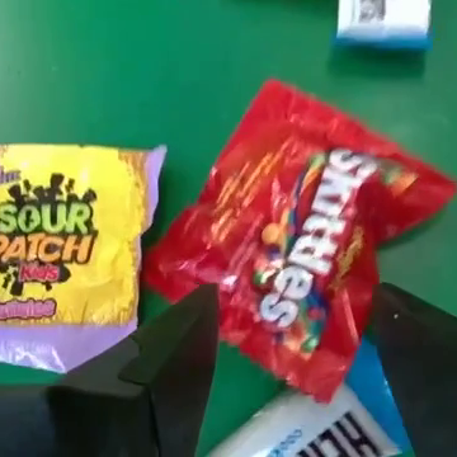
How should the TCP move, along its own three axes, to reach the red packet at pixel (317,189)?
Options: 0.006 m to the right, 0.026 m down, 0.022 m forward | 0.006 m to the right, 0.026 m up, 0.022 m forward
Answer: 0.006 m to the right, 0.026 m up, 0.022 m forward
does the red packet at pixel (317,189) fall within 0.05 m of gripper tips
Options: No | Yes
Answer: Yes
